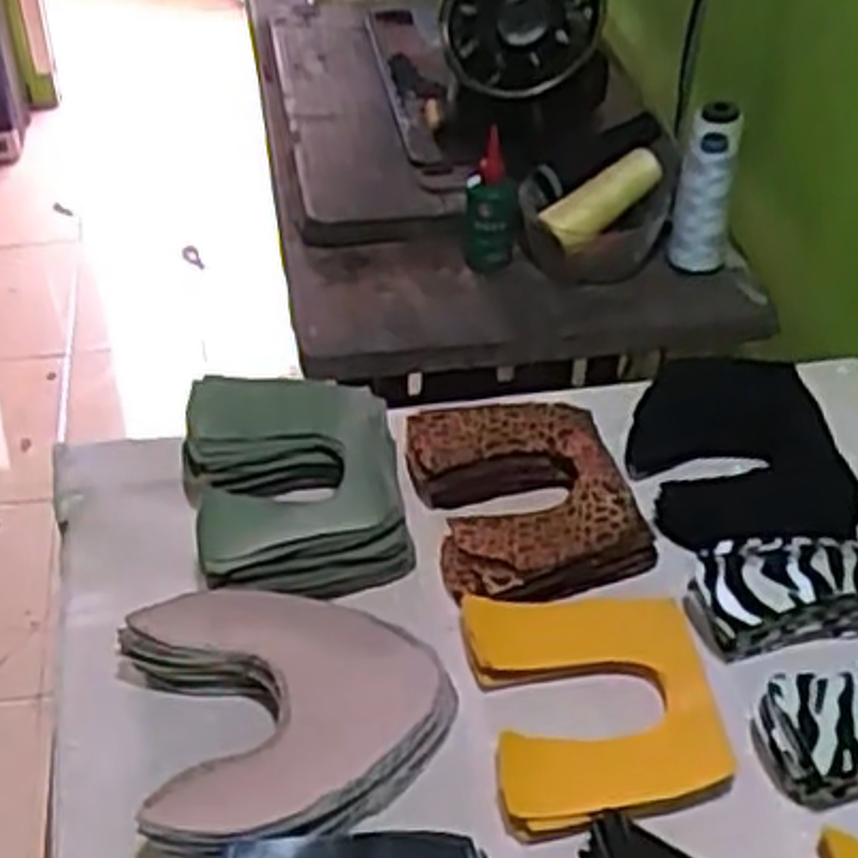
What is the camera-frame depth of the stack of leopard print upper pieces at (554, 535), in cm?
82.6
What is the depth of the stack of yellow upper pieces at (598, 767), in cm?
69.8
